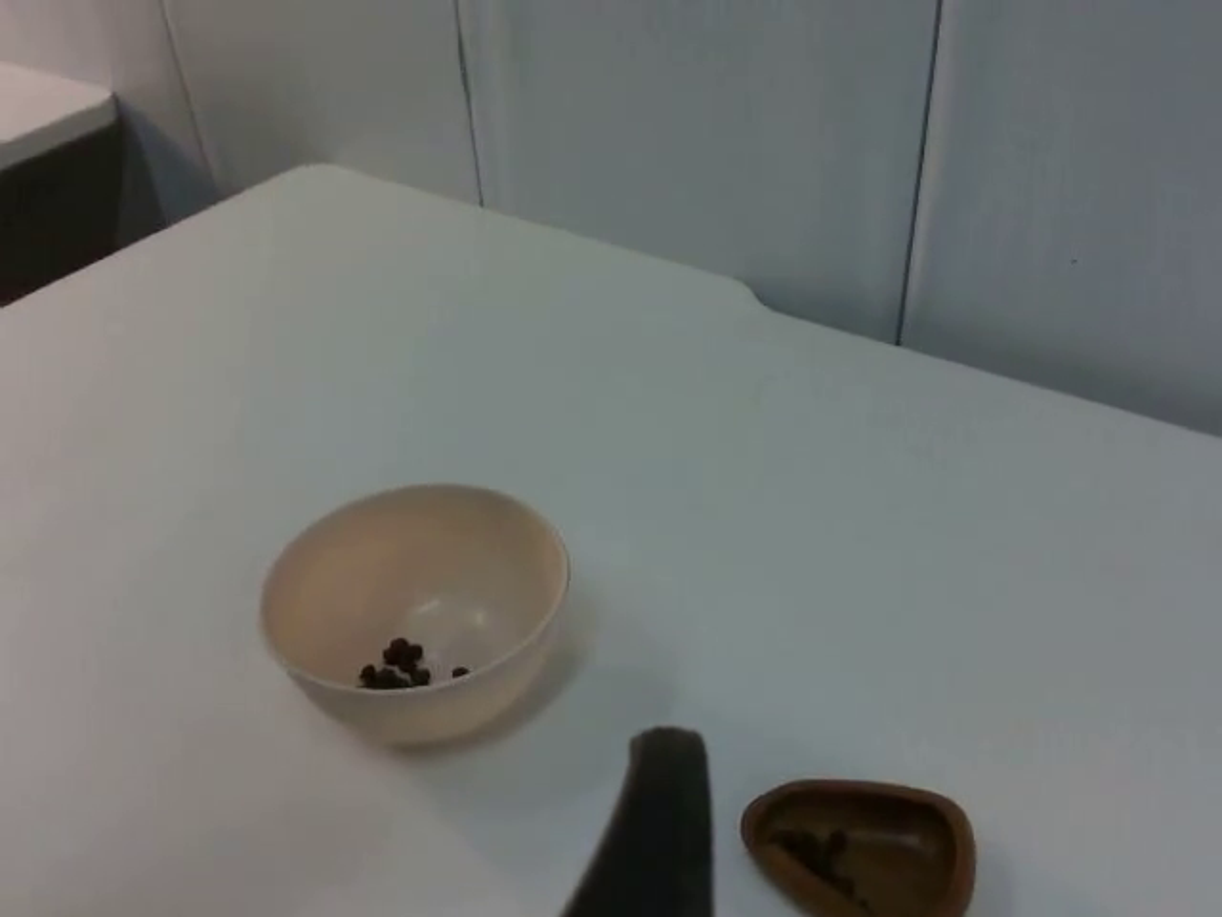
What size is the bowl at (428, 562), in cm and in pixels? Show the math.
Physical span ≈ 14.1 cm
Edges: (322, 705), (523, 504)
Apparent span = √((523 − 322)² + (705 − 504)²) = 284 px
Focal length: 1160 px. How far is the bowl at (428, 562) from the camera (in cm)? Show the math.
Distance = focal length × physical span / apparent span = 1160 × 14.1 / 284 = 57.6 cm
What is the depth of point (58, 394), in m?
0.81
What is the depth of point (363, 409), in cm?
78.4
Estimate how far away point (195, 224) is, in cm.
102.7
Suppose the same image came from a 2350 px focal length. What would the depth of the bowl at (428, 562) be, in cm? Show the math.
Distance = focal length × physical span / apparent span = 2350 × 14.1 / 284 = 116.7 cm
